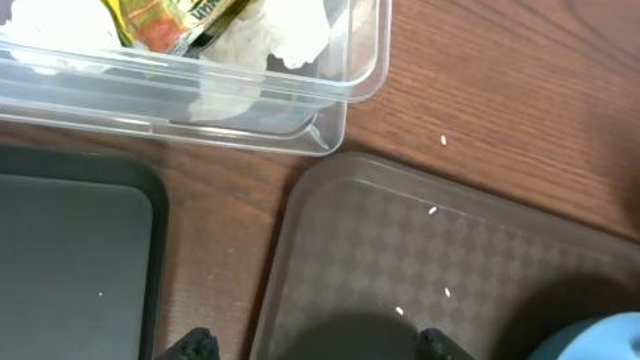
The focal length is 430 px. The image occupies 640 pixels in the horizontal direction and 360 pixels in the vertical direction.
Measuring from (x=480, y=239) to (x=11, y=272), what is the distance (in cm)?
29.8

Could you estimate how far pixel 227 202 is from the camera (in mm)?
266

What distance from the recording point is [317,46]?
270 millimetres

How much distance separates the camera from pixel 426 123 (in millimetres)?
322

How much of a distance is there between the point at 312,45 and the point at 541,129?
8.25 inches

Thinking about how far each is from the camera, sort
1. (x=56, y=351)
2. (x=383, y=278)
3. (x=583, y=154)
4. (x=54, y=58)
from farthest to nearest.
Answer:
(x=583, y=154), (x=383, y=278), (x=56, y=351), (x=54, y=58)

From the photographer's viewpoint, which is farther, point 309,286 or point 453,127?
point 453,127

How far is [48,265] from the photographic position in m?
0.229

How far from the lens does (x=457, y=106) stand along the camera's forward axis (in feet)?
1.092

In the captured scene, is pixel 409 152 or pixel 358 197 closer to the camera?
pixel 358 197

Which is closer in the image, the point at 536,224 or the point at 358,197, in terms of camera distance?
the point at 358,197

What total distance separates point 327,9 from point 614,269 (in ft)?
1.013

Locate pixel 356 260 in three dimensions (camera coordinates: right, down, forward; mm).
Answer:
(24, 53, 283)

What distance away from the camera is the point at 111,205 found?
244mm

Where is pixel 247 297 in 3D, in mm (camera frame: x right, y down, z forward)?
(-44, 72, 260)

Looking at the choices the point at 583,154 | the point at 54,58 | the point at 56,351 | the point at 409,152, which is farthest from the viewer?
the point at 583,154

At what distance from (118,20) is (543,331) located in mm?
348

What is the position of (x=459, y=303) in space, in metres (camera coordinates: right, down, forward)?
(0.099, 0.088, 0.301)

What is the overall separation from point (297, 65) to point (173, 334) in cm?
18.2

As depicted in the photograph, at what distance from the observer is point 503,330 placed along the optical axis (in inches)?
12.16

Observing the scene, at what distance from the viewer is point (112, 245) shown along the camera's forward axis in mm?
241

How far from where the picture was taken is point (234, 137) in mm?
271

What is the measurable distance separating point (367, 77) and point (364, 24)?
0.131 feet
